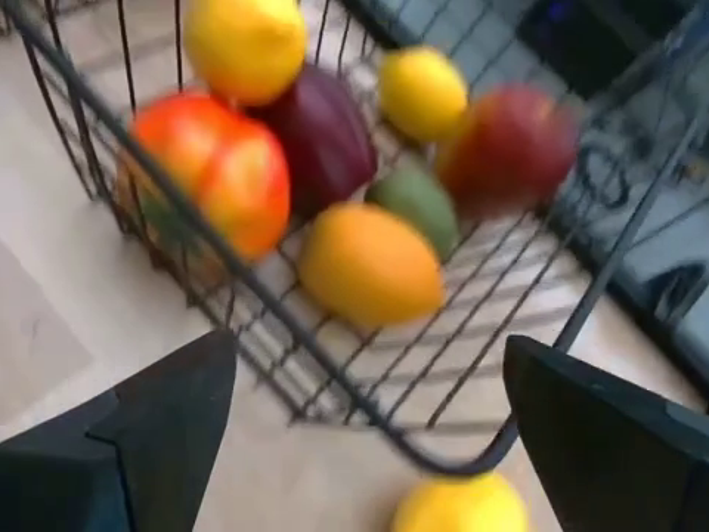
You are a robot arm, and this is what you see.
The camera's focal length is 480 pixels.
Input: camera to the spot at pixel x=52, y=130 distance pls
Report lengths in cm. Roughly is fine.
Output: 25
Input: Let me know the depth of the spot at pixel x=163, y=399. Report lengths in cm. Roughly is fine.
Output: 7
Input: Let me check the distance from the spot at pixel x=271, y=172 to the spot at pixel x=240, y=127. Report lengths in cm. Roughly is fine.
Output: 2
